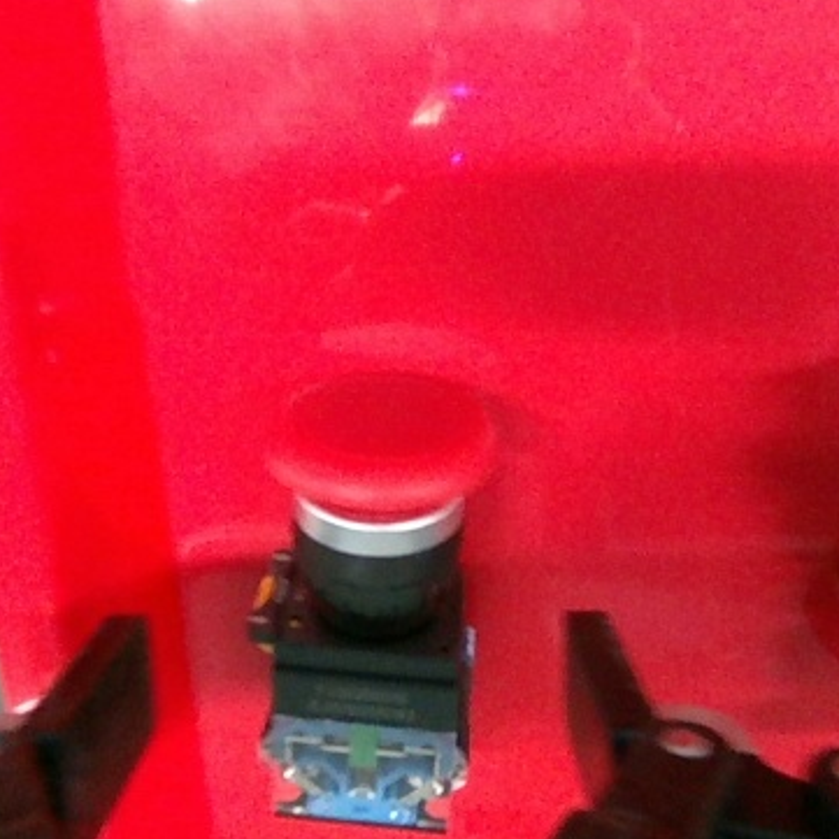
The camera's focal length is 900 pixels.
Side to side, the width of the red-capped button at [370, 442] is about 3.6 cm.
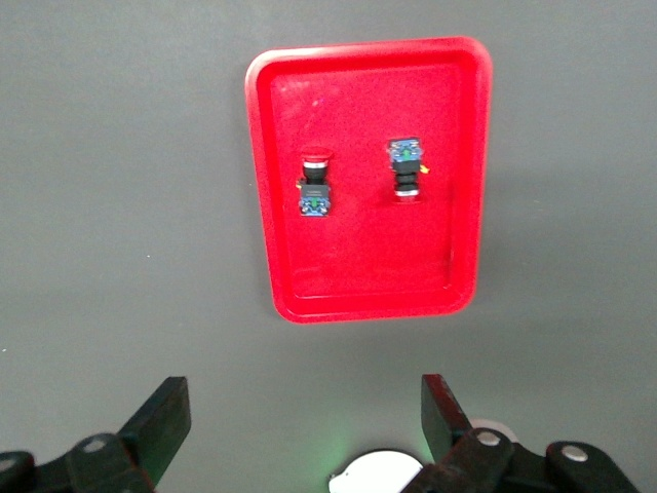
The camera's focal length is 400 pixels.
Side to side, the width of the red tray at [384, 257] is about 26.5 cm.
